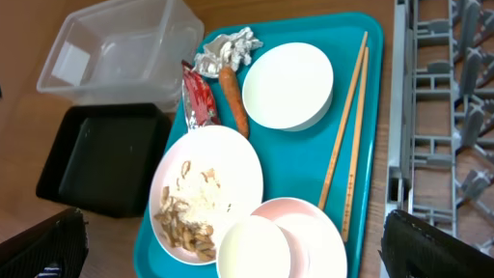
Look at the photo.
- the white plate at (213,146) left/right of gripper: Left
- the pink bowl at (318,265) along-axis offset from the jaw tips: 14.0cm
- hand lateral shift for the pink bowl at (318,265): Right by 8.1cm
- gripper approach distance the white plate at (213,146): 32.4cm
